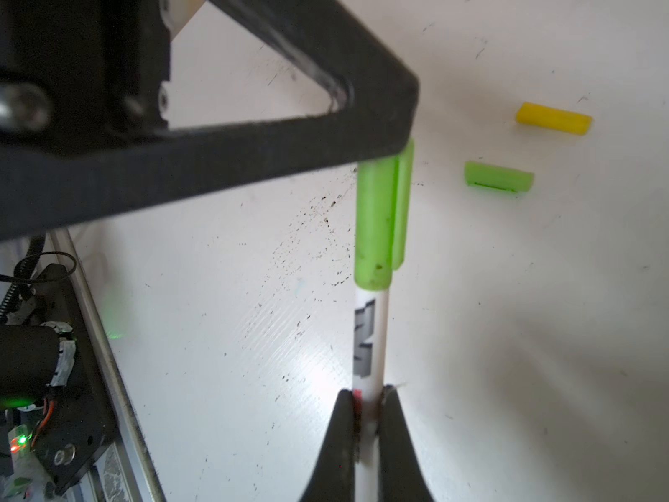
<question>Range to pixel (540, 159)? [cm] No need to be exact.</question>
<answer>~17 centimetres</answer>
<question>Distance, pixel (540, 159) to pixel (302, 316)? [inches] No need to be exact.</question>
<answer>~8 inches</answer>
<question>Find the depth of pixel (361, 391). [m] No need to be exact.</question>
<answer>~0.09 metres</answer>
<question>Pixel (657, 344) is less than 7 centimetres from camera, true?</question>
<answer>no</answer>
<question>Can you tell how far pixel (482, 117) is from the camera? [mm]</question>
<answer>~192 millimetres</answer>
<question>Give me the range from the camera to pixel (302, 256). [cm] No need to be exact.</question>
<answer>~23 centimetres</answer>
